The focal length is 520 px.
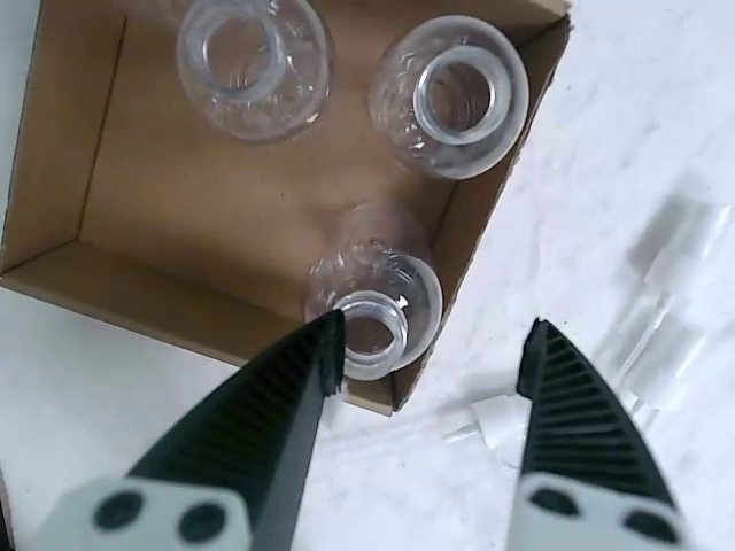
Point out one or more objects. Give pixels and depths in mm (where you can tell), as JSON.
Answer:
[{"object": "open-necked bottle", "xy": [379, 301]}, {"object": "box", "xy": [69, 150], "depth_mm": 206}, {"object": "white tabletop", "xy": [597, 138], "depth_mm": 243}]

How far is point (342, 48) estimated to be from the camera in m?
0.22

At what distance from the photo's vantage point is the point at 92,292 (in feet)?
0.66

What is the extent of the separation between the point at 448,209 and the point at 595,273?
8.3cm

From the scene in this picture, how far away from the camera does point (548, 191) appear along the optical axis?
0.813 ft

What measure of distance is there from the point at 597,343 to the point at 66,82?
260 millimetres

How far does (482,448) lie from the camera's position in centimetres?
27.5

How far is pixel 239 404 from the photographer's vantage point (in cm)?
10.1

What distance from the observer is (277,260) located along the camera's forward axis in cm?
24.4

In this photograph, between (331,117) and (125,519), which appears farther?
(331,117)

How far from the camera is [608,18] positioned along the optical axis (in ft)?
0.76

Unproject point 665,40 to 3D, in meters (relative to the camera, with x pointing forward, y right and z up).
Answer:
(0.235, 0.131, 0.107)

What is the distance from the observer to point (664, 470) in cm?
28.1

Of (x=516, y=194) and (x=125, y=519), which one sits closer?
(x=125, y=519)

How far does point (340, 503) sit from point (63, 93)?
230mm

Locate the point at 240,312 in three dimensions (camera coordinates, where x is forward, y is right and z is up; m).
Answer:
(0.235, -0.062, -0.017)

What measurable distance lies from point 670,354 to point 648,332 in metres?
0.02

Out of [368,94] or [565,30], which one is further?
[368,94]
